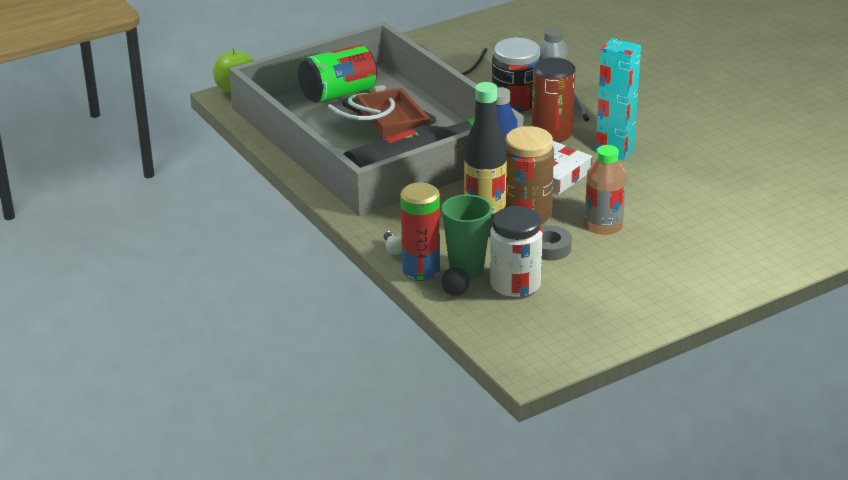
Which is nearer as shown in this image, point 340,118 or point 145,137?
point 340,118

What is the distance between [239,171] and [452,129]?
1.851 meters

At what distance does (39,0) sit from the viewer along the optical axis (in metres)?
4.139

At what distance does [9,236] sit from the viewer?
4.078m

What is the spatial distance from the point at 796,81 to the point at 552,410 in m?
1.019

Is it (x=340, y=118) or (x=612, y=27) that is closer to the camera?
(x=340, y=118)

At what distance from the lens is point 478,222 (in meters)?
2.242

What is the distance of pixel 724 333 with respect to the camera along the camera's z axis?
7.314 ft

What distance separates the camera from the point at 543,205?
94.18 inches

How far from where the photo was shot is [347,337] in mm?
3715

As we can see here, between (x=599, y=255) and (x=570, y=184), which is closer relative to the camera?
(x=599, y=255)

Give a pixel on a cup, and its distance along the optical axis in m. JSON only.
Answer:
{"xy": [467, 232], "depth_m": 2.248}

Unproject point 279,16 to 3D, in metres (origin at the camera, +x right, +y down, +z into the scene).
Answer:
(-0.447, -0.692, 5.091)

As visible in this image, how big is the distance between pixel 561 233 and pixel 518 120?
251mm

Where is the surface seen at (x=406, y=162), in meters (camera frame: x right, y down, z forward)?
(-0.026, -0.115, 2.443)

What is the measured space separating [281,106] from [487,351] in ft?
2.033

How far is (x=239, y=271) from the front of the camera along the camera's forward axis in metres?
3.939

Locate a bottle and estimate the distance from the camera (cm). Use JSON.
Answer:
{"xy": [605, 193], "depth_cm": 235.2}

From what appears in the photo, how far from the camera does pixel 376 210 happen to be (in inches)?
96.60
